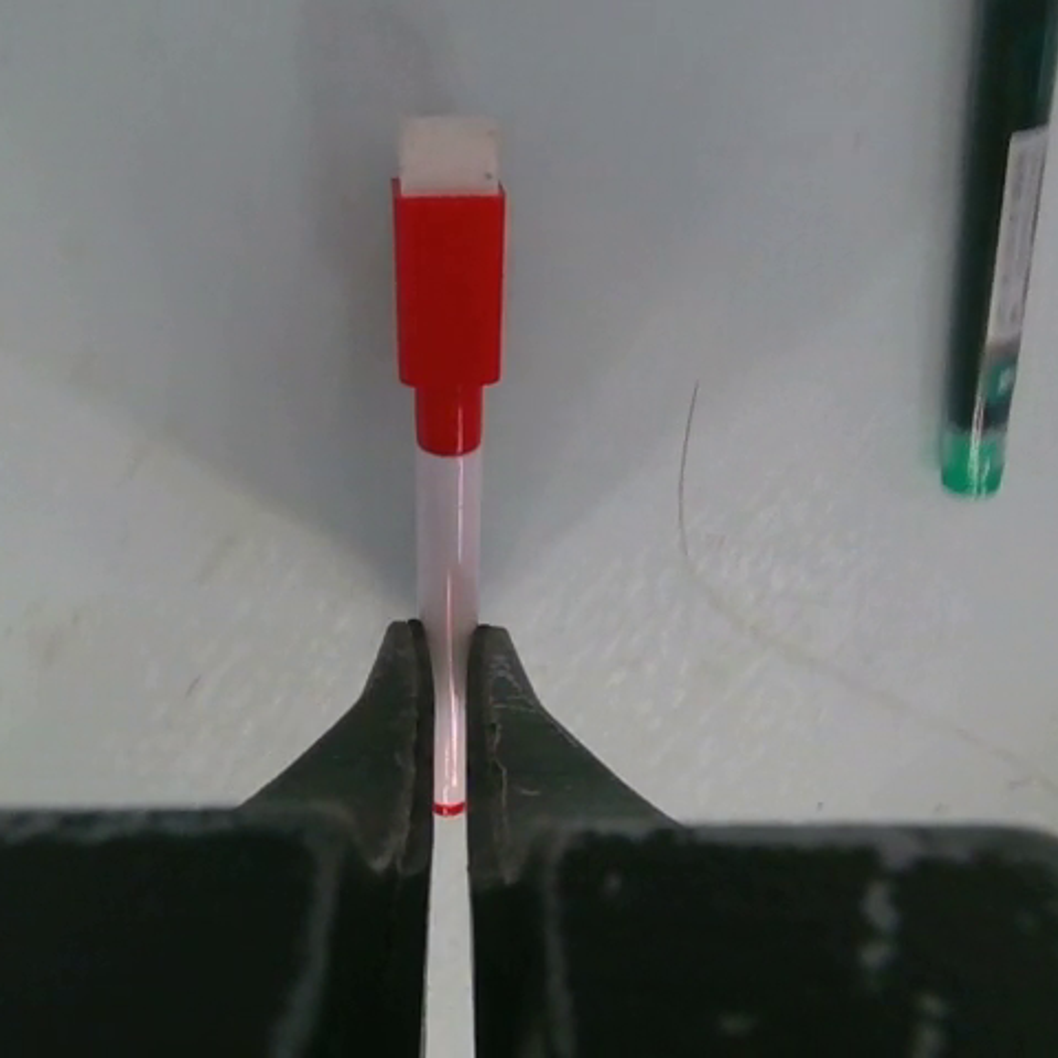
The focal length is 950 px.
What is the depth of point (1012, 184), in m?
0.134
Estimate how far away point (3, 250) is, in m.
0.118
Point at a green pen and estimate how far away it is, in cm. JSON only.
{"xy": [1010, 100], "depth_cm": 12.7}
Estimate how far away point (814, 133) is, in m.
0.129
